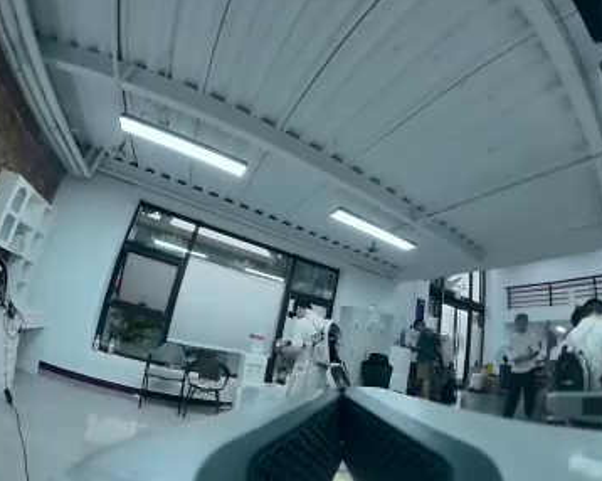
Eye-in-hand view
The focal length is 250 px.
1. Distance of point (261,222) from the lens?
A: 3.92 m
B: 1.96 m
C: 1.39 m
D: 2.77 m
A
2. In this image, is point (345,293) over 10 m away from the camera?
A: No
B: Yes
A
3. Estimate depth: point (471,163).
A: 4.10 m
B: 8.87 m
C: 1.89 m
C
